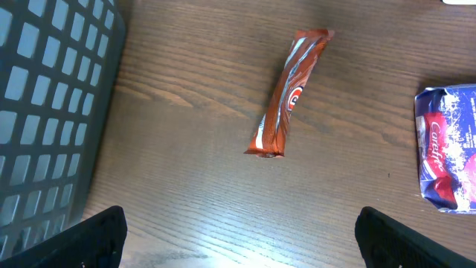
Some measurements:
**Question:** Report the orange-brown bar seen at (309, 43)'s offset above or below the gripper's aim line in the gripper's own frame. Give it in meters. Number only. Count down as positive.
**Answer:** -0.044

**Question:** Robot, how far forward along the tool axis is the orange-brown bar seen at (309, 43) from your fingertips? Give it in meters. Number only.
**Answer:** 0.234

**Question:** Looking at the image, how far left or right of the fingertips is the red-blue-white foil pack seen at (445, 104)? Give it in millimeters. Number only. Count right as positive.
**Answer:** 228

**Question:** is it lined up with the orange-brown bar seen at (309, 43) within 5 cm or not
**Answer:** No.

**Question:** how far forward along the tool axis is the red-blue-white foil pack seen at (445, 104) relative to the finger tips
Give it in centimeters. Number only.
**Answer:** 18.2

